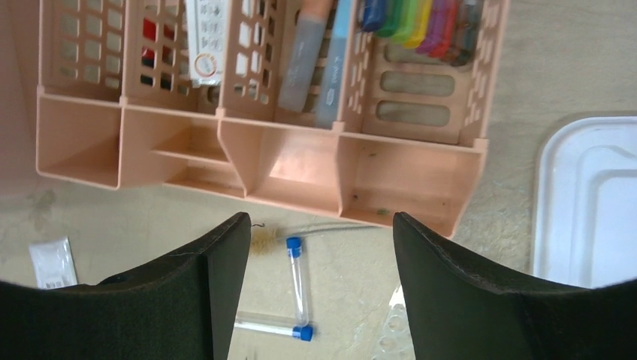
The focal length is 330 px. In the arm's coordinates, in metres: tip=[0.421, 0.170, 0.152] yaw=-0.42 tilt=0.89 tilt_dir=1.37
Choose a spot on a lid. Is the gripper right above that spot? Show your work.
Lid: at (584, 249)
Going straight down, the gripper lands at: (363, 197)
Gap right in the image ~ 0.161 m
Gap up in the image ~ -0.033 m
Image right, in the arm's axes = (cos(yaw), sin(yaw)) = (cos(-0.42), sin(-0.42)) = (0.913, -0.408)
Image up, in the arm's axes = (-sin(yaw), cos(yaw)) = (0.408, 0.913)
Move = gap right * image right + gap up * image up = 0.161 * (0.913, -0.408) + (-0.033) * (0.408, 0.913) = (0.134, -0.096) m
New position = tip + move = (0.421, 0.170) + (0.134, -0.096) = (0.555, 0.074) m
Distance to move = sqrt(0.134**2 + (-0.096)**2) = 0.165 m
Lined up (within 0.02 m)? 0.165 >= 0.02, so no
